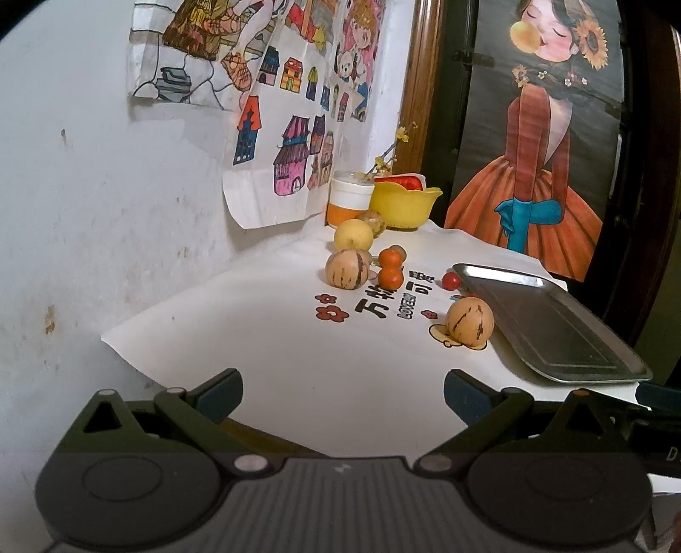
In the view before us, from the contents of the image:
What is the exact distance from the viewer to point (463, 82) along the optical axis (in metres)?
0.80

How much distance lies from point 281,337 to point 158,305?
0.11 m

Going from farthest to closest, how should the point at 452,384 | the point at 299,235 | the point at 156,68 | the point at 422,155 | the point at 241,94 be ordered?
the point at 422,155, the point at 299,235, the point at 241,94, the point at 156,68, the point at 452,384

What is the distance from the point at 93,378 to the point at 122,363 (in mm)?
33

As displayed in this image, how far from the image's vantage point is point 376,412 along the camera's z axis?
18.5 cm

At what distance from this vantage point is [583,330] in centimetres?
33.3

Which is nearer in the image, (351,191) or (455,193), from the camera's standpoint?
(351,191)

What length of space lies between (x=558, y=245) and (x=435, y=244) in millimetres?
648

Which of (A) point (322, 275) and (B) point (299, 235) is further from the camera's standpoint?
(B) point (299, 235)

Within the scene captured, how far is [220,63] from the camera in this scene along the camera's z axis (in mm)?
219

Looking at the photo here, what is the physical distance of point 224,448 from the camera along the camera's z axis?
64 mm

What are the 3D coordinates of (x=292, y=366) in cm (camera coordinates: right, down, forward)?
(-3.5, 4.9, 21.2)

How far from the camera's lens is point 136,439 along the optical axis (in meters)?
0.06

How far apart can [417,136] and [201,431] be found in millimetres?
836

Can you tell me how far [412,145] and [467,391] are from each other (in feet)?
2.56

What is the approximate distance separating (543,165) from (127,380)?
1.17m

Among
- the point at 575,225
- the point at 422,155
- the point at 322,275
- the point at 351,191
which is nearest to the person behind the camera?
the point at 322,275

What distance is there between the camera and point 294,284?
13.19 inches

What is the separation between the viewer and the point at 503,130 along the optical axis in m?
0.83

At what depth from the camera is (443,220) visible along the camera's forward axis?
1009mm

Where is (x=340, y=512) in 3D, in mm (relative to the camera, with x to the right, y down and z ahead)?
(0, 38, 46)

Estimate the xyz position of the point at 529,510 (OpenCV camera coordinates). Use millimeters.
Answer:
(34, 39, 40)
